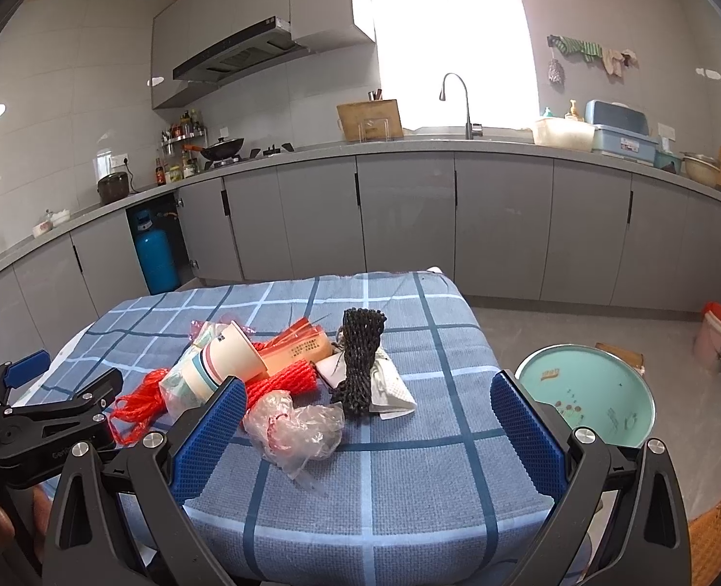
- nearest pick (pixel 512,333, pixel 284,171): pixel 512,333
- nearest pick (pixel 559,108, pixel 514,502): pixel 514,502
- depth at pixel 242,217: 1.561 meters
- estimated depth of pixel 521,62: 1.138 meters
